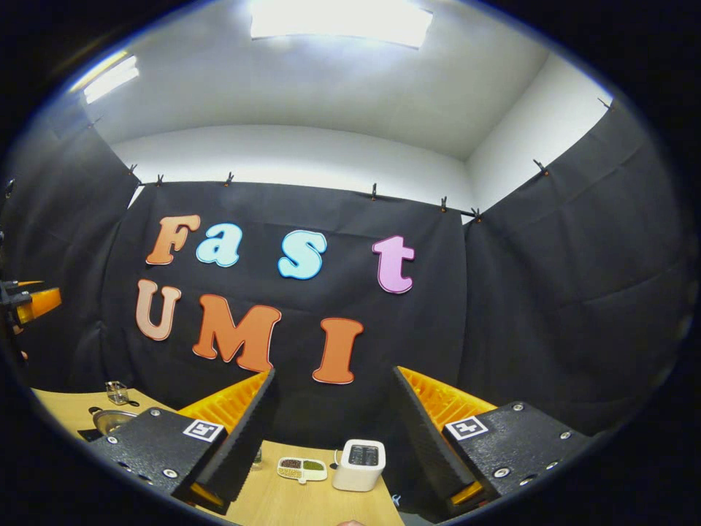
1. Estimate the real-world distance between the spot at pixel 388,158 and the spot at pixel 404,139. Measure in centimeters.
Approximately 40.6 cm
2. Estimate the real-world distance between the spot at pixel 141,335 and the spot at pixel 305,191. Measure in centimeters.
Approximately 103.7 cm
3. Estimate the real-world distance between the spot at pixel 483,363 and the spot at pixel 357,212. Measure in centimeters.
Approximately 83.5 cm
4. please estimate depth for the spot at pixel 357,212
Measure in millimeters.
Approximately 963 mm
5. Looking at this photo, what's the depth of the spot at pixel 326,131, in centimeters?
Approximately 208.1 cm
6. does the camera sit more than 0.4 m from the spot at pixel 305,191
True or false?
True
